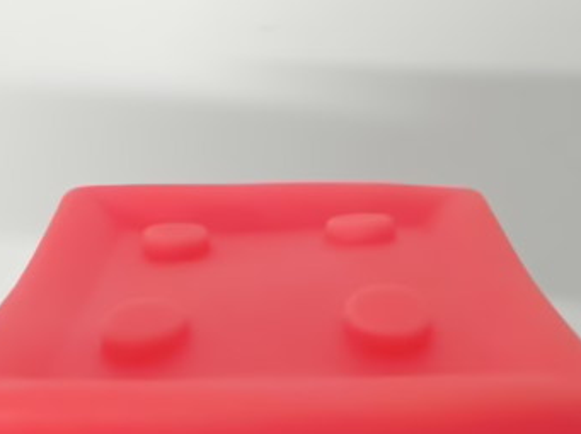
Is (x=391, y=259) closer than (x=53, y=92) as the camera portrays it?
Yes

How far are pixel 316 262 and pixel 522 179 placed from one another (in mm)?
137

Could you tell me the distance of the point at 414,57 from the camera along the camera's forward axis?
206mm

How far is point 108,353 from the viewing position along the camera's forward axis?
2.83 inches

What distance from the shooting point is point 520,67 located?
0.677 ft

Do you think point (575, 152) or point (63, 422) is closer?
point (63, 422)

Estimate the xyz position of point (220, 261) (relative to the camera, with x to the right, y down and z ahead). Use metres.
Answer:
(-0.007, 0.005, 0.091)

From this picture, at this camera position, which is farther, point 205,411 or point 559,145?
point 559,145

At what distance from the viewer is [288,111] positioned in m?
0.21

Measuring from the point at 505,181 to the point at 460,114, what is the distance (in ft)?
0.07

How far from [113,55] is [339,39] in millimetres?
54

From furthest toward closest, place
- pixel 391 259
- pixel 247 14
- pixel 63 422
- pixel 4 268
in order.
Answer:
pixel 4 268 → pixel 247 14 → pixel 391 259 → pixel 63 422

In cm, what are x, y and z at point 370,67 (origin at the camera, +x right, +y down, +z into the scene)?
(1.9, -3.6, 20.7)

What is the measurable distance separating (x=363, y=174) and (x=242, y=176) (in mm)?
30

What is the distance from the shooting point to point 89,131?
0.697 ft

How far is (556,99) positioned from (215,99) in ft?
0.27

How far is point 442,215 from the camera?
10.3 centimetres

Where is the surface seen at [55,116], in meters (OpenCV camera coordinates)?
(-0.058, -0.025, 0.211)

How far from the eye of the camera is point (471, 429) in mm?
68

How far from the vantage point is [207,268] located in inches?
3.51

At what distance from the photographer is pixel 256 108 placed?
0.689ft

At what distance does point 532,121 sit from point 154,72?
0.305 ft

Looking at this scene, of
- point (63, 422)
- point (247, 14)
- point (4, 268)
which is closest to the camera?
point (63, 422)
